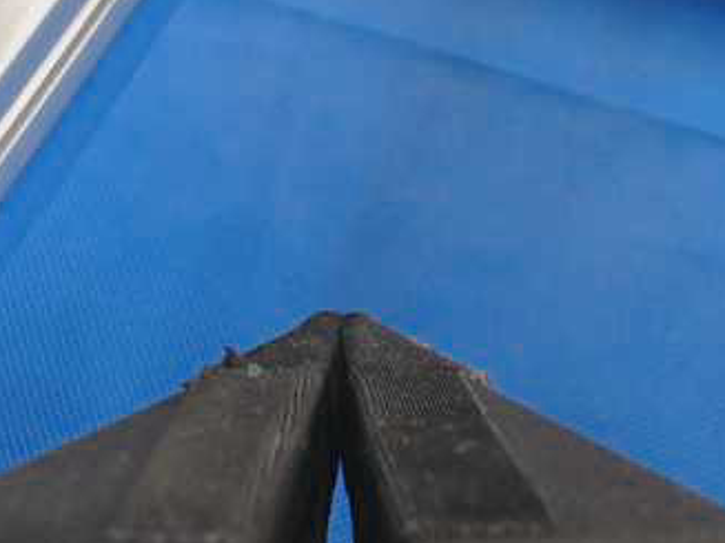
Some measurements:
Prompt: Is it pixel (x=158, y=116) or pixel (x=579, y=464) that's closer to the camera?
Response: pixel (x=579, y=464)

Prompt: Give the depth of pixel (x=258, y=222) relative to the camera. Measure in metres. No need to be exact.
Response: around 0.27 metres

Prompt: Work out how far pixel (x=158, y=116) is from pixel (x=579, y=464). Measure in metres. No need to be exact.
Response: around 0.21 metres

